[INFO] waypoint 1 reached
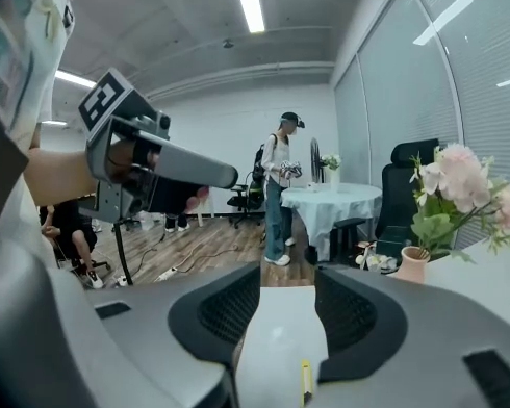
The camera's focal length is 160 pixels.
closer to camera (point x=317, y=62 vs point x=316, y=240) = point x=316, y=240
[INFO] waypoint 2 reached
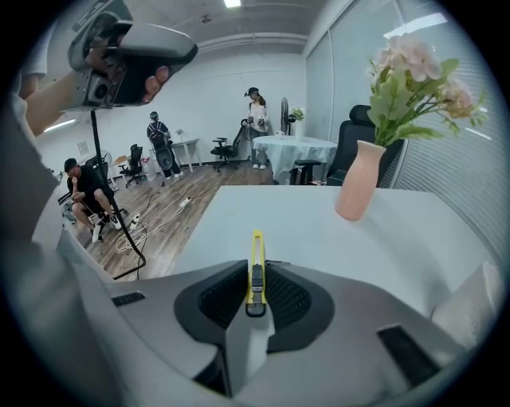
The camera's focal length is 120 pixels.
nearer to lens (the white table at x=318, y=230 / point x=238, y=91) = white table at x=318, y=230
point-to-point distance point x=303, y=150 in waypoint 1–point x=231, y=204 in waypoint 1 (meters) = 1.71
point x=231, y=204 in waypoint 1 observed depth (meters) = 3.04
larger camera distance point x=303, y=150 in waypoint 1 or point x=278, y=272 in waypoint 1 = point x=303, y=150 in waypoint 1
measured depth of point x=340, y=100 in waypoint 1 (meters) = 1.98
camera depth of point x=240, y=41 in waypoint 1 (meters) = 2.06
